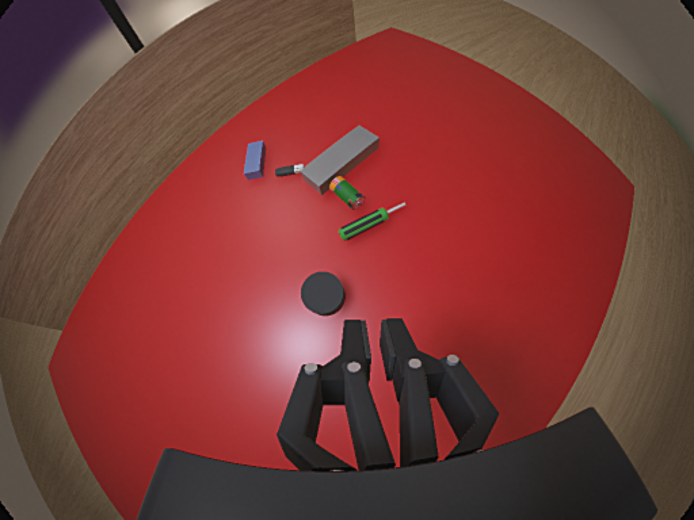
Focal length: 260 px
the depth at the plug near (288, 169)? approximately 15.8 inches
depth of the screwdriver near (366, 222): approximately 13.9 inches
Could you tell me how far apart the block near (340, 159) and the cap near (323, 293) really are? approximately 8.1 inches
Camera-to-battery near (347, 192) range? approximately 14.3 inches
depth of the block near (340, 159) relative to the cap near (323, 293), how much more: approximately 2.5 inches
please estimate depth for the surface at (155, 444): approximately 11.4 inches
